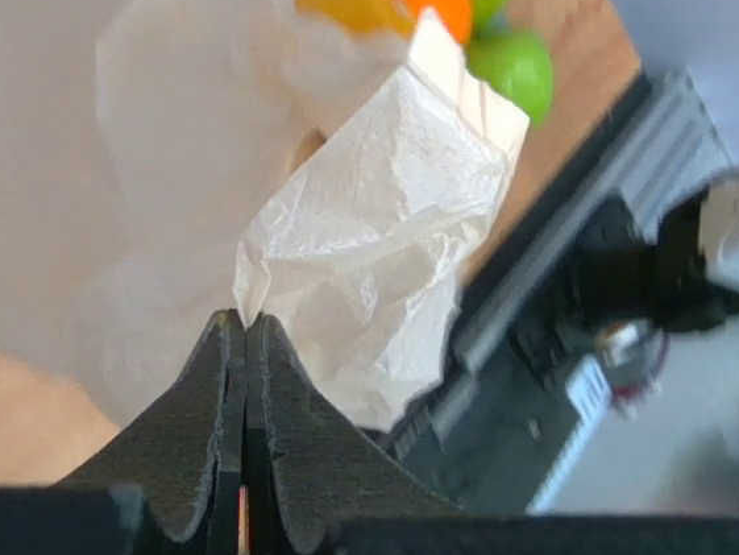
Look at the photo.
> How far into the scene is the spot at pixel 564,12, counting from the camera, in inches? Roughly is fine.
Roughly 30 in.
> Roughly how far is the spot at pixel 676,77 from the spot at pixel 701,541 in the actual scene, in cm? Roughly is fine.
roughly 92 cm
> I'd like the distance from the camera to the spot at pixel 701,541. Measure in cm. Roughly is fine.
4 cm or so.
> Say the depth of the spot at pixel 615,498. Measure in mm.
The spot at pixel 615,498 sits about 707 mm away.
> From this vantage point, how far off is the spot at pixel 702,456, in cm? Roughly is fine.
I'd say 81 cm.
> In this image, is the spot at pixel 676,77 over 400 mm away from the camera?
Yes.
